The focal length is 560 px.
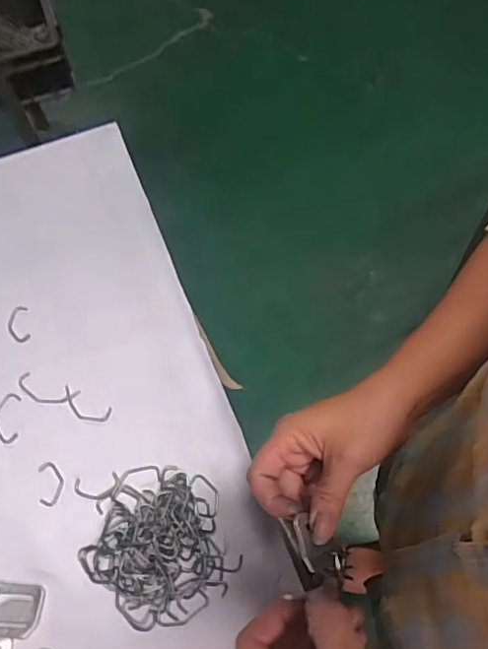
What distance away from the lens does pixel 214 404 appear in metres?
0.455

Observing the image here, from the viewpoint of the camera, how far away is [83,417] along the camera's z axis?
18.04 inches

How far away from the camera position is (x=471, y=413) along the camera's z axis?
0.318 metres

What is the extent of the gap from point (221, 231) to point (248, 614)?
115.5 centimetres

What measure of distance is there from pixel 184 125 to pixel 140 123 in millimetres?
148

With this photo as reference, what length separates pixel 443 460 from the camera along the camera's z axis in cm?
33.6

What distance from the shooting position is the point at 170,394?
0.464 meters

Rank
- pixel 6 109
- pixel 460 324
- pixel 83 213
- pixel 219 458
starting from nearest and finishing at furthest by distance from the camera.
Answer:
1. pixel 460 324
2. pixel 219 458
3. pixel 83 213
4. pixel 6 109

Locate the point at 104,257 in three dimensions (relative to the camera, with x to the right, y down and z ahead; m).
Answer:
(-0.126, -0.059, 0.529)

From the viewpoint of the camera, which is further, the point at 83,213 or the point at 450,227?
the point at 450,227

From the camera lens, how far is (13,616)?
1.292 ft

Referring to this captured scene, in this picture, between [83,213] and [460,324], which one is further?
[83,213]

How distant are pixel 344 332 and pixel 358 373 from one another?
13.8cm

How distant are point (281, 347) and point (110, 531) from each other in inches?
35.23

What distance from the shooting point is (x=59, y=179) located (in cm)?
55.2

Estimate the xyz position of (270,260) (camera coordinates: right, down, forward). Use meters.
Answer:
(0.070, -0.158, 1.427)

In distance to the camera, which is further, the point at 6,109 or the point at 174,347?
the point at 6,109

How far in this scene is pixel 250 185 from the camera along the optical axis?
1.476m

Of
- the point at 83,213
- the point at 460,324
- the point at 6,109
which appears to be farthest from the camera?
the point at 6,109

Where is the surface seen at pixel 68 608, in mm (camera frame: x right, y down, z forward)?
(-125, 204, 394)

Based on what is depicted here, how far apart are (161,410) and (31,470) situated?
10.9 centimetres

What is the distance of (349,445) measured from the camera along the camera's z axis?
0.343 meters

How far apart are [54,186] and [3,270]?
0.092 metres
